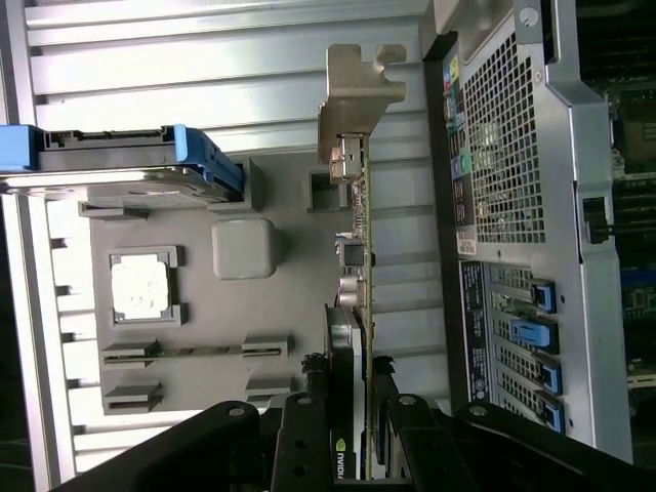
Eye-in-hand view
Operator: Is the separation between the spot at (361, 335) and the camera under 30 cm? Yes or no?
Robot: Yes.
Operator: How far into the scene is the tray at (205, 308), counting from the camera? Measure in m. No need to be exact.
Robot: 0.33 m.
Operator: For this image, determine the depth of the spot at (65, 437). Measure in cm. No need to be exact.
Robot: 34 cm.
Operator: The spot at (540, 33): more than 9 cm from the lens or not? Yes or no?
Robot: Yes.
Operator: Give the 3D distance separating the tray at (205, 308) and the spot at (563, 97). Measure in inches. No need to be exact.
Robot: 11 in.
